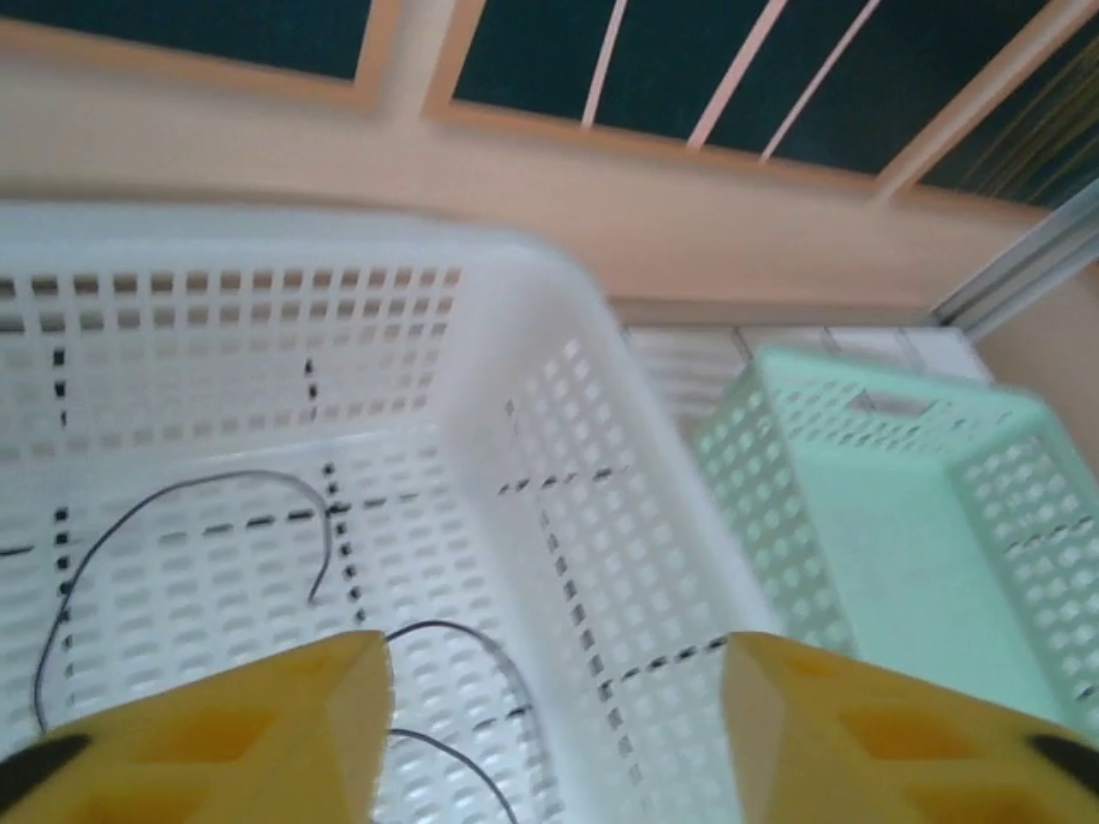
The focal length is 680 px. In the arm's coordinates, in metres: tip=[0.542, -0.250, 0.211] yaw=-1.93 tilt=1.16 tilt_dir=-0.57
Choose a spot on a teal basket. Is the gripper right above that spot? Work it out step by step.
Teal basket: pixel (910, 514)
Where the gripper would land: (318, 820)
Offset right in the picture: about 0.350 m
Offset up in the picture: about 0.194 m
Picture right, in the arm's axes = (cos(yaw), sin(yaw)) = (cos(-1.93), sin(-1.93)) = (-0.352, -0.936)
Picture up, in the arm's axes = (-sin(yaw), cos(yaw)) = (0.936, -0.352)
Move = offset right * picture right + offset up * picture up = 0.350 * (-0.352, -0.936) + 0.194 * (0.936, -0.352) = (0.058, -0.396) m
Goal = tip + move = (0.542, -0.250) + (0.058, -0.396) = (0.600, -0.646) m
Length of the move = sqrt(0.058^2 + (-0.396)^2) = 0.400 m
Lined up (within 0.02 m)? 0.400 >= 0.02, so no
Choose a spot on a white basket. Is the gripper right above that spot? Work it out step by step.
White basket: pixel (437, 373)
Where the gripper would land: (318, 820)
Offset right in the picture: about 0.012 m
Offset up in the picture: about 0.174 m
Picture right, in the arm's axes = (cos(yaw), sin(yaw)) = (cos(-1.93), sin(-1.93)) = (-0.352, -0.936)
Picture up, in the arm's axes = (-sin(yaw), cos(yaw)) = (0.936, -0.352)
Move = offset right * picture right + offset up * picture up = 0.012 * (-0.352, -0.936) + 0.174 * (0.936, -0.352) = (0.159, -0.072) m
Goal = tip + move = (0.542, -0.250) + (0.159, -0.072) = (0.701, -0.322) m
Length of the move = sqrt(0.159^2 + (-0.072)^2) = 0.175 m
Lined up (within 0.02 m)? 0.175 >= 0.02, so no
